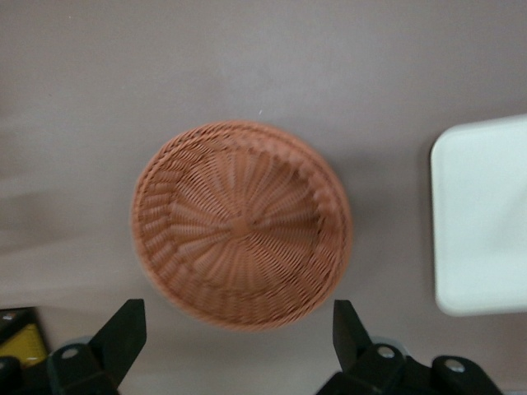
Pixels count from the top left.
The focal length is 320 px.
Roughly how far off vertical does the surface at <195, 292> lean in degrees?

32

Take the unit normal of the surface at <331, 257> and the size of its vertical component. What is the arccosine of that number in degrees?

58

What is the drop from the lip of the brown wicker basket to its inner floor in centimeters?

4.6

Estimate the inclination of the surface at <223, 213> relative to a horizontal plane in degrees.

2

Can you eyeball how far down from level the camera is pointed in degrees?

74

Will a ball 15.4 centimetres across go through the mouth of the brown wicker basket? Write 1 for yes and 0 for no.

1

